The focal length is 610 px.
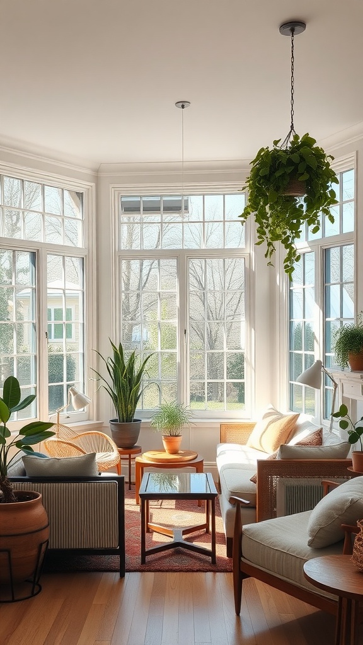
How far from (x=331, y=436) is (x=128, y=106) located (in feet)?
10.00

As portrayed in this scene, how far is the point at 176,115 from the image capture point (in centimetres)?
510

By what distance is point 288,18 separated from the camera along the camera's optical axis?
3502mm

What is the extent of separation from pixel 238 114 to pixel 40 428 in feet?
9.91

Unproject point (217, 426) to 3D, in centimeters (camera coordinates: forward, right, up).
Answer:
(644, 38, -110)

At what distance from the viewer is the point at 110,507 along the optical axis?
3953mm

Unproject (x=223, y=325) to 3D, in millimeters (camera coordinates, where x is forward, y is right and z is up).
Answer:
(6598, 454, -38)

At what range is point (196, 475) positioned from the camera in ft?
15.7

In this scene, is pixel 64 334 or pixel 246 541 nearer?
pixel 246 541

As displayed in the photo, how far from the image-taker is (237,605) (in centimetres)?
338

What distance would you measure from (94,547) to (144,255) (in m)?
3.44

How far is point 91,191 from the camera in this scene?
656 cm

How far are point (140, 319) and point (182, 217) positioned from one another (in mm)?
1197

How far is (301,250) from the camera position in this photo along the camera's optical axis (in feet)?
20.2

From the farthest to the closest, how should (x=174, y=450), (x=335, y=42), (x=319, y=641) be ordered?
(x=174, y=450)
(x=335, y=42)
(x=319, y=641)

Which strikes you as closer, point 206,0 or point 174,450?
point 206,0

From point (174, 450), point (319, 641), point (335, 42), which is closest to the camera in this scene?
point (319, 641)

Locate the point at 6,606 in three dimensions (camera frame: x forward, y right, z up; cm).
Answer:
(348, -100, -163)

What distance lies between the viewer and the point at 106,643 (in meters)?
3.06

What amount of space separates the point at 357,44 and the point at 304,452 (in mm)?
2666

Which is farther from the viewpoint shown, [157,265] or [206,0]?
[157,265]

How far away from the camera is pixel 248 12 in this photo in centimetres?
342

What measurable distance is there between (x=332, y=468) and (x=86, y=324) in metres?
3.30
